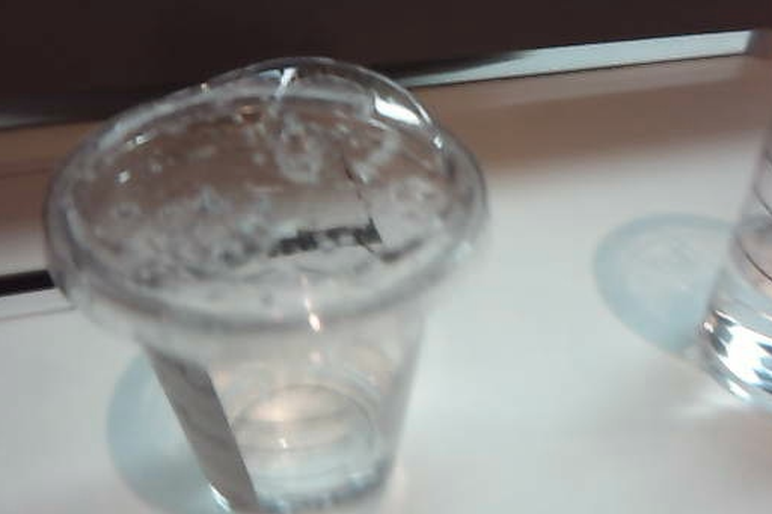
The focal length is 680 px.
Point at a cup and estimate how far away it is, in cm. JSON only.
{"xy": [267, 287], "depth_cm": 13.9}
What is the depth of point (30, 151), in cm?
36.6
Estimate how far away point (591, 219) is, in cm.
33.9
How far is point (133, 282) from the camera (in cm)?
13.3
